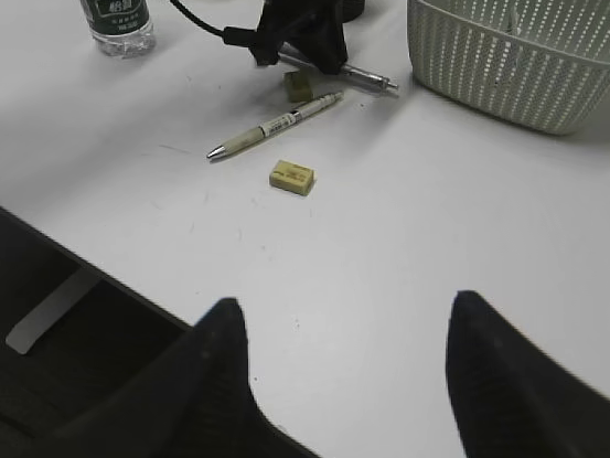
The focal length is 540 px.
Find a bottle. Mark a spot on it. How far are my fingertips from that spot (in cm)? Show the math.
Where the fingertips would meet: pixel (349, 336), depth ≈ 12.1 cm
Bottle: pixel (114, 3), depth ≈ 49.9 cm
Forward = object depth - fingertip depth = 49.9 - 12.1 = 37.8 cm
Right of the fingertips ≈ -21.9 cm
Down from the fingertips ≈ -22.6 cm
Total distance = sqrt(forward^2 + right^2 + down^2) = sqrt(37.8^2 + (-21.9)^2 + (-22.6)^2) = 49.2 cm
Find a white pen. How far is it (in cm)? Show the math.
Location: (285, 121)
Edges: (207, 158), (342, 93)
Apparent span = sqrt((342 - 207)^2 + (158 - 93)^2) = 150 px
Actual span ≈ 14.3 cm
Distance = focal length * actual span / apparent span = 540 * 14.3 / 150 = 51.5 cm
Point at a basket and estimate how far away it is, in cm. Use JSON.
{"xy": [531, 51], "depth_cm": 43.6}
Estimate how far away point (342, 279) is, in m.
0.394
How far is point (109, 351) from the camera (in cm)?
108.2
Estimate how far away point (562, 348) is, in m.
0.365
